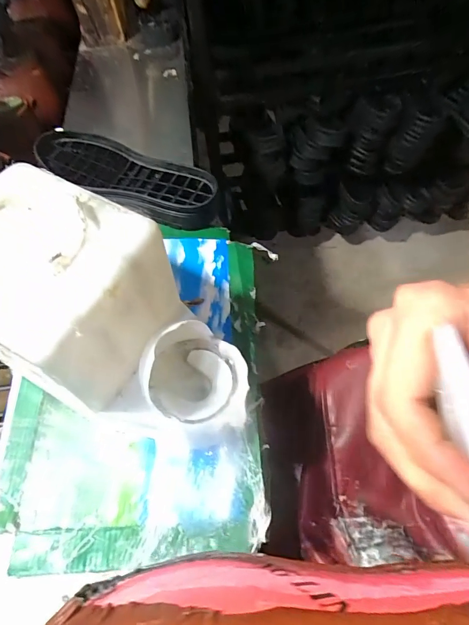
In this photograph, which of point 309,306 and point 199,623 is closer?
point 199,623

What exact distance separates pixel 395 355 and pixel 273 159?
95.5 cm

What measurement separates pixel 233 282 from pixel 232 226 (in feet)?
3.140

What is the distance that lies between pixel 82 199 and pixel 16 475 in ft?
0.838

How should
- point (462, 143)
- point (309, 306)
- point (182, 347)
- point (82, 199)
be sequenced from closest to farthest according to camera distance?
point (82, 199) → point (182, 347) → point (462, 143) → point (309, 306)

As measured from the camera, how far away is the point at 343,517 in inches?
16.20

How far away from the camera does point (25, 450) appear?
1.138 ft

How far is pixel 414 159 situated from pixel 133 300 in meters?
1.040

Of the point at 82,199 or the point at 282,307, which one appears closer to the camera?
the point at 82,199

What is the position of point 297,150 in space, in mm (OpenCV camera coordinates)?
(167, -425, 969)

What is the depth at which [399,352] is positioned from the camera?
16.2 cm

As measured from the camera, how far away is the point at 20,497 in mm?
328

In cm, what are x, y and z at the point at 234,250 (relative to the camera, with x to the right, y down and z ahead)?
(0.0, -7.9, 47.0)

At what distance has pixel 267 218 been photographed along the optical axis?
1.318 meters

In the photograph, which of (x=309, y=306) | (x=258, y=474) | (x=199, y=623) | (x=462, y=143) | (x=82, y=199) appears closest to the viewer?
(x=199, y=623)

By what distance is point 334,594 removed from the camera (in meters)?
0.180

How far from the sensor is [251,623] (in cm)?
15.8

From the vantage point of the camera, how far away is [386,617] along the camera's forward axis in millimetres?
165

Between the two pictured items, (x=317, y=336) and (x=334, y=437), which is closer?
(x=334, y=437)

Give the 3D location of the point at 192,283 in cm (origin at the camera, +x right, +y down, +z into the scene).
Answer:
(-5.0, -3.4, 44.0)

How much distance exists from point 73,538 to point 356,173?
107.7 cm

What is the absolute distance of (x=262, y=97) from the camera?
38.17 inches

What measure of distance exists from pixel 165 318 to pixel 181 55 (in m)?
0.697
